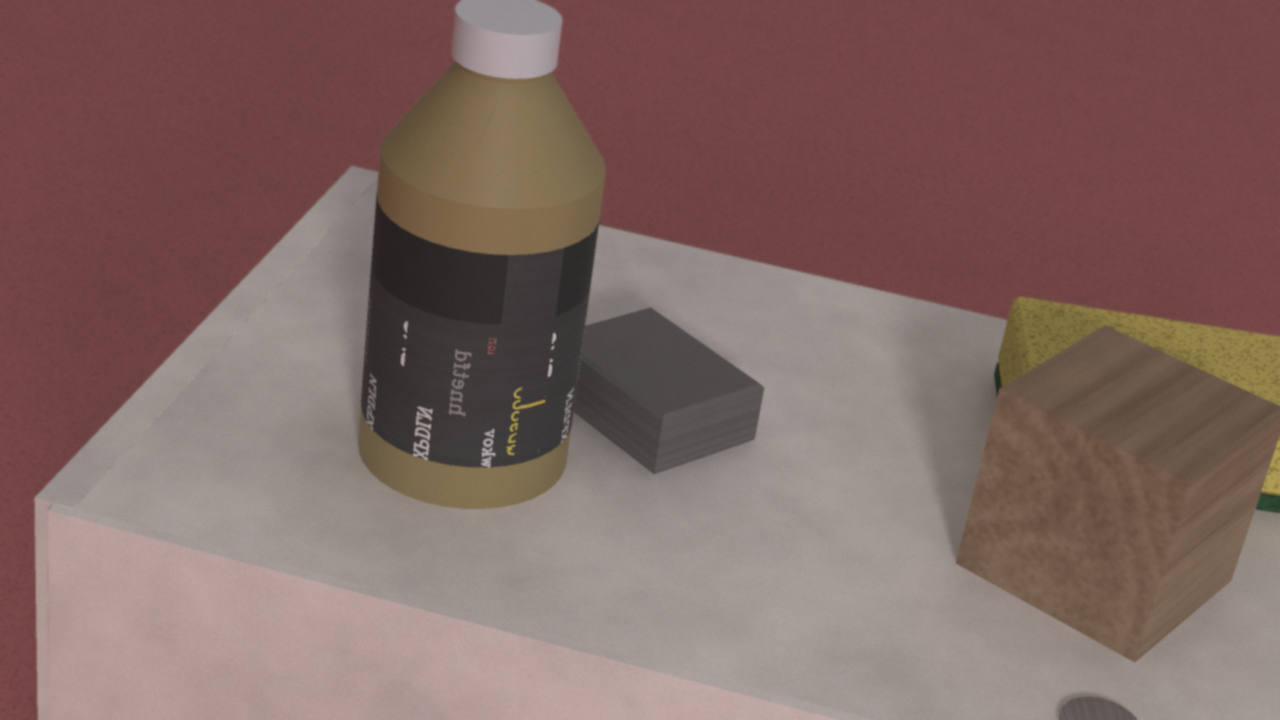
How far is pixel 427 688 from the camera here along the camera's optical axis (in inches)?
23.68

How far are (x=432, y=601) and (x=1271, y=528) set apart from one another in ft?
0.915

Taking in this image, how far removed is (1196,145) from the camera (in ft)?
7.307

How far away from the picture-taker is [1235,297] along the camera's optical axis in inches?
75.66

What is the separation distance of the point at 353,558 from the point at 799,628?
129mm

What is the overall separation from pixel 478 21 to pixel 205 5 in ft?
5.560

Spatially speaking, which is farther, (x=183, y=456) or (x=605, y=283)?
(x=605, y=283)

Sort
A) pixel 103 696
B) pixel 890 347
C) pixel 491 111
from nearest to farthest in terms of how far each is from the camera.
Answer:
pixel 491 111 < pixel 103 696 < pixel 890 347

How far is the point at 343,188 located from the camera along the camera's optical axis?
808mm

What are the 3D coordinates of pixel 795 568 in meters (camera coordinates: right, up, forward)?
(0.046, -0.062, 0.630)

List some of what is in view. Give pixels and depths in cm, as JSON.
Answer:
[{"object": "bottle", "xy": [481, 271], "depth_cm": 59.4}]

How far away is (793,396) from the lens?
2.354 ft

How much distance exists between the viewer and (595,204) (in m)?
0.607

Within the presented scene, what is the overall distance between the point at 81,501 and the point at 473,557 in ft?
0.376

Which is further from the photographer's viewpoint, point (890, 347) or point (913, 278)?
point (913, 278)

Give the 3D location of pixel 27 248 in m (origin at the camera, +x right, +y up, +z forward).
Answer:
(-0.495, 0.090, 1.707)

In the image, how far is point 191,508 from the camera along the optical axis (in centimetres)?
61.6

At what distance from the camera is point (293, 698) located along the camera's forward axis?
24.24 inches
